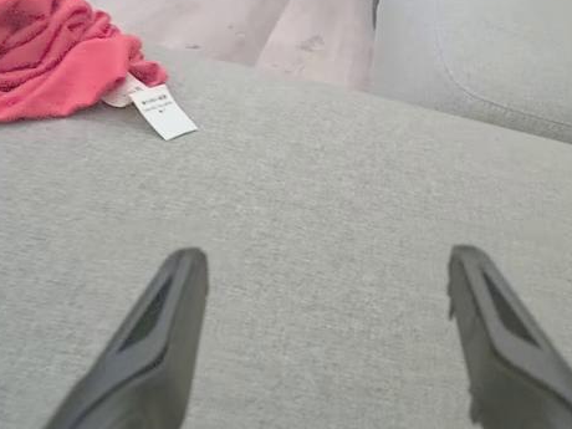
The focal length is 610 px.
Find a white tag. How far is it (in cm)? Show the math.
Position in the image: (156, 105)
Opposite edges: (143, 86), (179, 135)
Size in pixels = √((179 - 143)² + (135 - 86)²) = 61 px
Actual size ≈ 3.5 cm
Distance from the camera = focal length × actual size / size in pixels = 610 × 3.5 / 61 = 35.0 cm
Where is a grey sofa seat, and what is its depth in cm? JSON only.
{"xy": [526, 45], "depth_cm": 73.4}
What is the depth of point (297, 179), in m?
0.328
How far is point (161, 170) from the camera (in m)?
0.308
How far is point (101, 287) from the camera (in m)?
0.240
